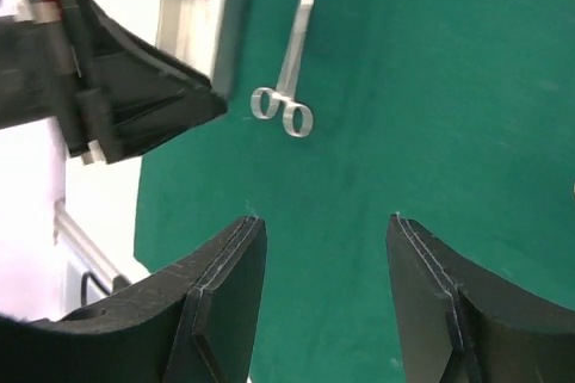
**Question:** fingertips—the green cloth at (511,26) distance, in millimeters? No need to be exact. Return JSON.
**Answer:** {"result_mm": 197}

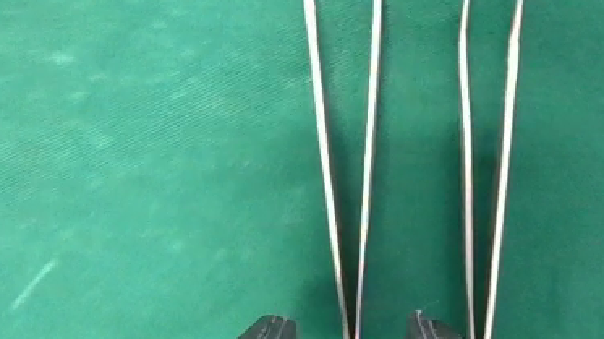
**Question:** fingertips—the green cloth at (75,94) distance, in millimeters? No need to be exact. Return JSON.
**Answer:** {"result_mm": 83}

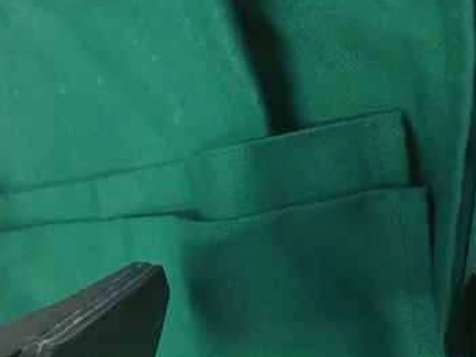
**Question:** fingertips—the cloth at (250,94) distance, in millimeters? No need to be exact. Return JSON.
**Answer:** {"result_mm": 49}

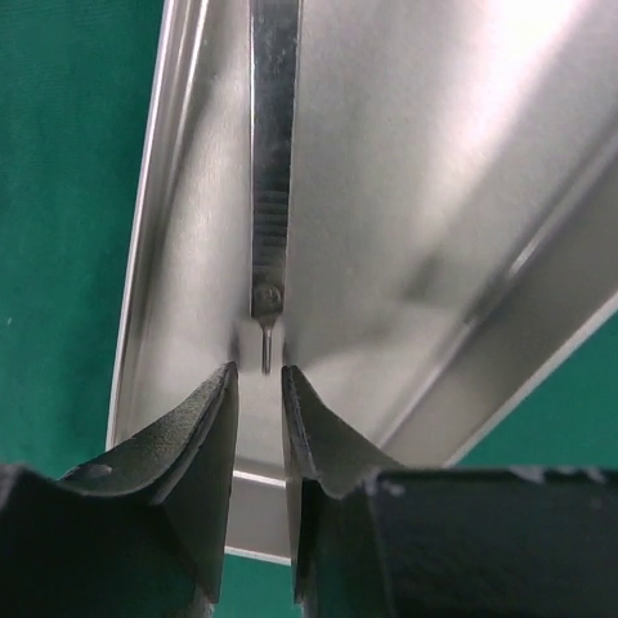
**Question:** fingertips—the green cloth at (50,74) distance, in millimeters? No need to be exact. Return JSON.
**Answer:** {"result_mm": 91}

